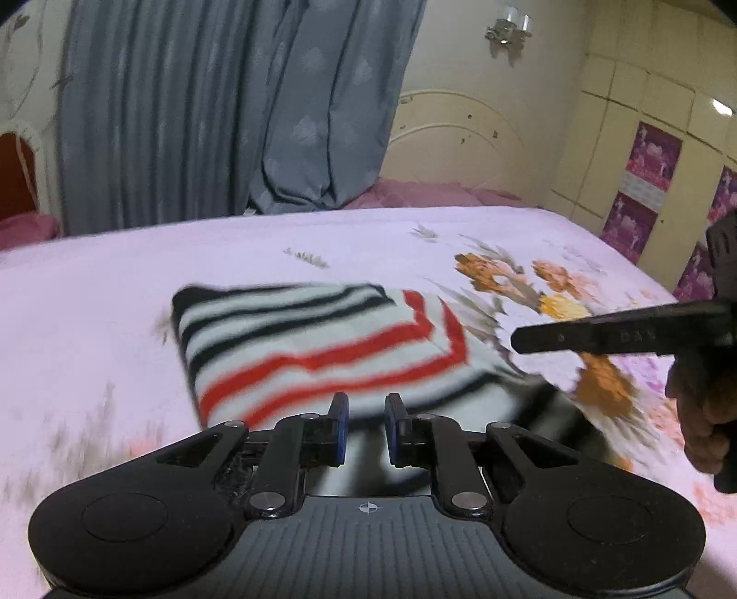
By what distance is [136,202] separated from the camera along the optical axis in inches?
42.75

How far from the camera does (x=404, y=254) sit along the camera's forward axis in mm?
485

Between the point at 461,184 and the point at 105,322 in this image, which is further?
the point at 461,184

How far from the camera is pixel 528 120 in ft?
6.371

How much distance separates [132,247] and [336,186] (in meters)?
1.205

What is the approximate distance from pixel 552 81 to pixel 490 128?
83.1 cm

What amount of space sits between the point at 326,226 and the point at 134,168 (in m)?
1.070

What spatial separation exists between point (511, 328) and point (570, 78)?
283.0 centimetres

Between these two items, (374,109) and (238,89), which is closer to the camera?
(238,89)

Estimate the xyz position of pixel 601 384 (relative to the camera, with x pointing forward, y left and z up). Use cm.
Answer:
(34.2, -27.8, -7.8)

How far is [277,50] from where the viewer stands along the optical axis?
999 millimetres

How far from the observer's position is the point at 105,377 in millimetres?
212

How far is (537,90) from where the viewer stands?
5.974ft

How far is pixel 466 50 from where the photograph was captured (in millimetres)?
1412

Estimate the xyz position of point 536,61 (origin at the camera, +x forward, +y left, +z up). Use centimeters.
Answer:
(166.0, -114.0, 176.0)

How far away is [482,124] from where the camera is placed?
5.826 ft

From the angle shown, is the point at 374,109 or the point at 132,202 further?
the point at 374,109
